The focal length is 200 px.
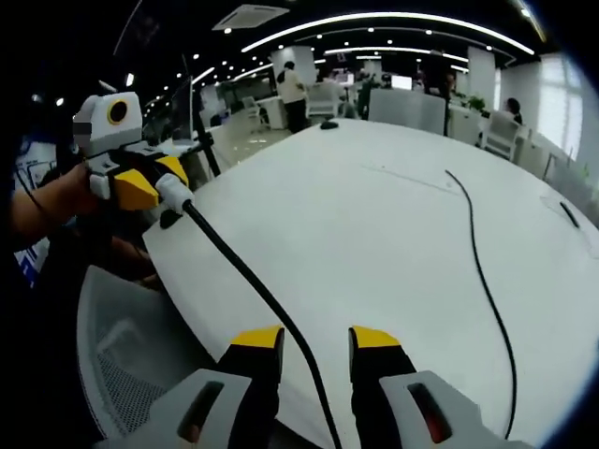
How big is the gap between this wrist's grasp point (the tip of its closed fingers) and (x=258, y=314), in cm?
16.7

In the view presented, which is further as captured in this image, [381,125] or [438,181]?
[381,125]

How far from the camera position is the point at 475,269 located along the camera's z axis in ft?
0.817

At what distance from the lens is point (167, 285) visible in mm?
316

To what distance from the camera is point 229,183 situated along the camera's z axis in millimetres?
588

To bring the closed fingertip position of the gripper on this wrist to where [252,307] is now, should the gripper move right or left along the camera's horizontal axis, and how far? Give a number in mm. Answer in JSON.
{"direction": "left", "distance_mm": 87}

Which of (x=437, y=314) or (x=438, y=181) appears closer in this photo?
(x=437, y=314)

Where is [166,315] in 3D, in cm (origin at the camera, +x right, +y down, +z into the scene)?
(-25.6, 15.0, 26.6)

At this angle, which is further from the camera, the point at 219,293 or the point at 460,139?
the point at 460,139

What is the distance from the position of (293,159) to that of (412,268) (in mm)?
530

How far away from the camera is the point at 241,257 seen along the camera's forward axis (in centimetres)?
34.9

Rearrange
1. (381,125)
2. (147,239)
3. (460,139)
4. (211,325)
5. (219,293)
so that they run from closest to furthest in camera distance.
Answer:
(211,325)
(219,293)
(147,239)
(381,125)
(460,139)

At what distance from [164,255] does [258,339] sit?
440 mm

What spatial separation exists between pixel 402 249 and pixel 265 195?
1.147 ft

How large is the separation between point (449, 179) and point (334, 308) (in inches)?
19.79

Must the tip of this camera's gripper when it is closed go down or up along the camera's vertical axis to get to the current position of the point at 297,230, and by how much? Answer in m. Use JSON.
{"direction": "up", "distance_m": 0.066}

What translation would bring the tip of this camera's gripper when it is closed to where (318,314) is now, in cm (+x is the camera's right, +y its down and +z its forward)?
(1.0, 5.0, 12.8)

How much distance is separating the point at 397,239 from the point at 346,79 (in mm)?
3793

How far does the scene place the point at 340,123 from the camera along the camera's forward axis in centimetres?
100.6

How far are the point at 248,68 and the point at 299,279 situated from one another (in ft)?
21.765

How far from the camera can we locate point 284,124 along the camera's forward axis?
3.718m

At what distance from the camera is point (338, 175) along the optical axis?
1.719 ft

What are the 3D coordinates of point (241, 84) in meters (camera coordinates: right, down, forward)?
(-1.965, -4.386, 4.423)

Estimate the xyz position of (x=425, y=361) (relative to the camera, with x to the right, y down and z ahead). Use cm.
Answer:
(14.6, 16.1, 17.6)

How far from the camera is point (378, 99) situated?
0.925 m

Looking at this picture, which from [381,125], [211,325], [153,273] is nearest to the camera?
[211,325]

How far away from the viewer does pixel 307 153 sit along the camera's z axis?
26.47 inches
